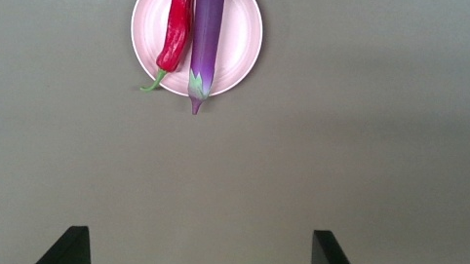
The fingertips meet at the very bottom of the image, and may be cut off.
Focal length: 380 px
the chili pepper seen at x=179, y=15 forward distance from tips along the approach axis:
39.5 centimeters
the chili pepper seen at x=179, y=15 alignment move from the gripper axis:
left: 5.6 centimeters and up: 16.4 centimeters
